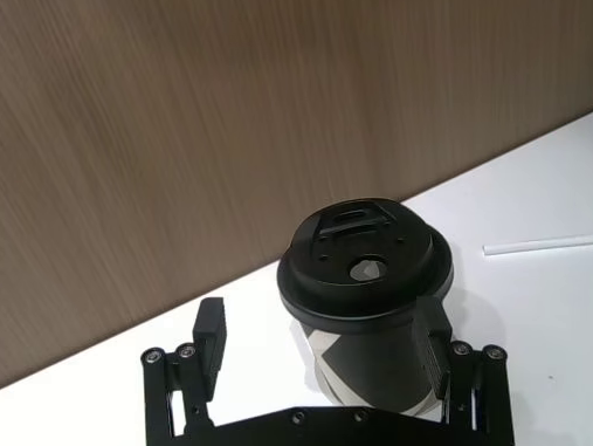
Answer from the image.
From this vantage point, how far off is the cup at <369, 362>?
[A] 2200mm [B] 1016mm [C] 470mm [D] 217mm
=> [D] 217mm
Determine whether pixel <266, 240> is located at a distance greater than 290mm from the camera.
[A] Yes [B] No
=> [A] Yes
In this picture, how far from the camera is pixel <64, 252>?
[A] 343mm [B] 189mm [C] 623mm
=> [A] 343mm
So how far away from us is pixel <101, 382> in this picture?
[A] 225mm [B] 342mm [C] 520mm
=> [B] 342mm
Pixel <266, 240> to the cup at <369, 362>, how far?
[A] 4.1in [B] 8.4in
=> [B] 8.4in
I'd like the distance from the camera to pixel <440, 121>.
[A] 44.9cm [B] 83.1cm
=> [A] 44.9cm
